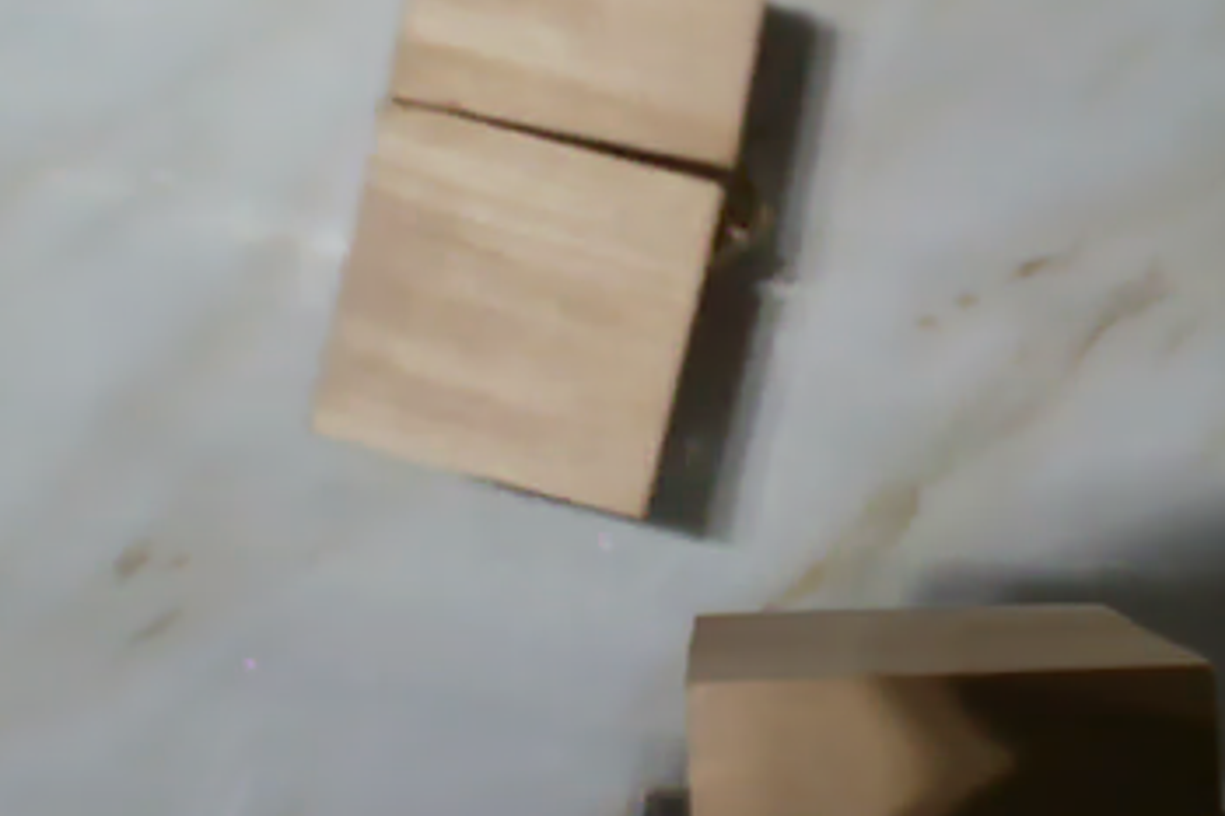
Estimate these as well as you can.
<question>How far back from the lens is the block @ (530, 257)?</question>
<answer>I'd say 27.1 cm.</answer>
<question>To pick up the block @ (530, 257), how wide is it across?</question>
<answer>That'd be about 5.9 cm.</answer>
